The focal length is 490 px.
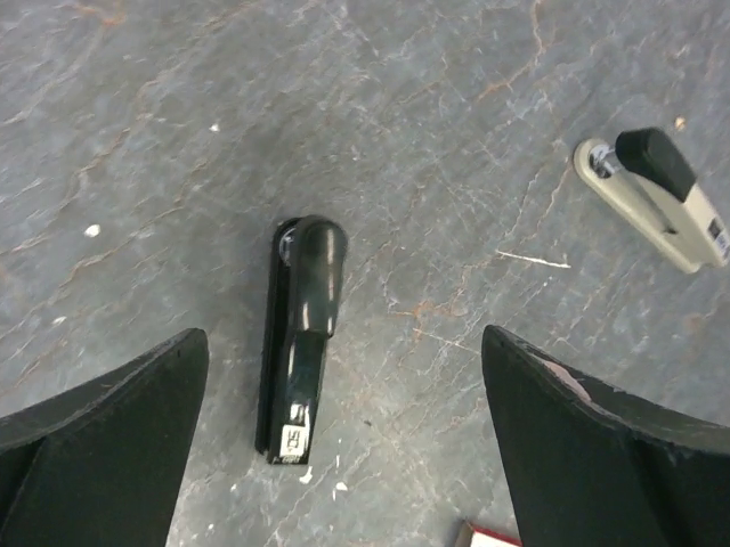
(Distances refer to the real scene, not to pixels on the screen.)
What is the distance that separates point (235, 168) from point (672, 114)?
0.39 meters

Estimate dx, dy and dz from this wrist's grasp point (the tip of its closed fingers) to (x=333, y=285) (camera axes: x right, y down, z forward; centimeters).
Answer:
(-1.0, -1.3, 11.5)

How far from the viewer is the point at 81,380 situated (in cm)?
27.9

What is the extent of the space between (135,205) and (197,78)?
9.2 centimetres

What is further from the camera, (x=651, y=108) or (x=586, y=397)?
(x=651, y=108)

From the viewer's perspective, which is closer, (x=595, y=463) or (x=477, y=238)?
(x=595, y=463)

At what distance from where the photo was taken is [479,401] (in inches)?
14.27

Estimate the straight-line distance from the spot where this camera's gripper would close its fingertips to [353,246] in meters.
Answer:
0.19

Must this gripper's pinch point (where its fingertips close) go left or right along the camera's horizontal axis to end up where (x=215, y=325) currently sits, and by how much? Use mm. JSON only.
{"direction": "left", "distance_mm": 87}

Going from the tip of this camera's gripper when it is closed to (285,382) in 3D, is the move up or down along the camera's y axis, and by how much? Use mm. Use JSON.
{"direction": "down", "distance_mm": 41}

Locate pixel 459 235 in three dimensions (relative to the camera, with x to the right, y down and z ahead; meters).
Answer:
(0.069, -0.028, 0.366)

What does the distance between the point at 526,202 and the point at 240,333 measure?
237mm

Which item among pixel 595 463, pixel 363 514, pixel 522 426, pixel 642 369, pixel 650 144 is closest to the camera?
pixel 595 463

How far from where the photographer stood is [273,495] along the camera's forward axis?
0.31m

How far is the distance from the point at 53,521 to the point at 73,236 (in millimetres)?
255

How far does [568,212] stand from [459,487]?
22.8 centimetres

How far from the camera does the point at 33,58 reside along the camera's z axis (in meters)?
0.28

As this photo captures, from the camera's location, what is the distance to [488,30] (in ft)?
1.26

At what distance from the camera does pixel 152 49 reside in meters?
0.30

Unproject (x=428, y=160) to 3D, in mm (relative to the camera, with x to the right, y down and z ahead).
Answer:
(46, -82, 361)

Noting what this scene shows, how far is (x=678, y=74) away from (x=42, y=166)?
0.51m

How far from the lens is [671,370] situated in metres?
0.42

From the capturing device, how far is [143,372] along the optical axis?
3.98 inches

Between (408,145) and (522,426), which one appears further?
(408,145)

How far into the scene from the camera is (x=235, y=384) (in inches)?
12.09

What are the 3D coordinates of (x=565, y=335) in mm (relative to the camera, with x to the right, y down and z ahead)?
(157, 49, 391)

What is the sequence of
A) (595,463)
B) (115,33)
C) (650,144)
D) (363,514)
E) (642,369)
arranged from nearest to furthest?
(595,463) < (115,33) < (363,514) < (650,144) < (642,369)
